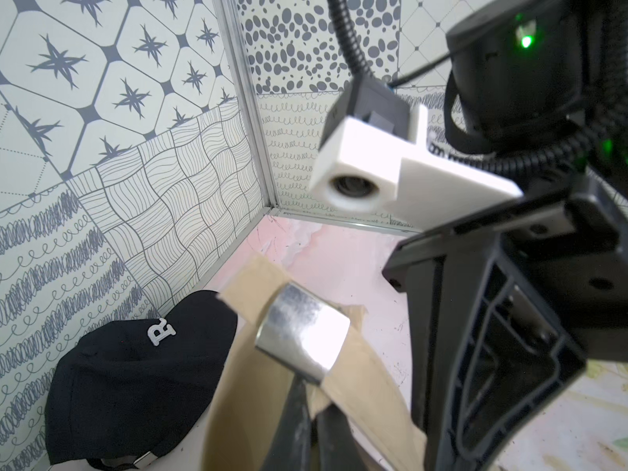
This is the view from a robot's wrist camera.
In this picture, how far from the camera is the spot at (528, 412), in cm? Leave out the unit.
10.4
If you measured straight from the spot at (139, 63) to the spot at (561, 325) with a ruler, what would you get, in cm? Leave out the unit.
54.9
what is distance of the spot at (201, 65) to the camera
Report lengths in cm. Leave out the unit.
50.6
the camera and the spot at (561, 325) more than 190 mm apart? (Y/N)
N
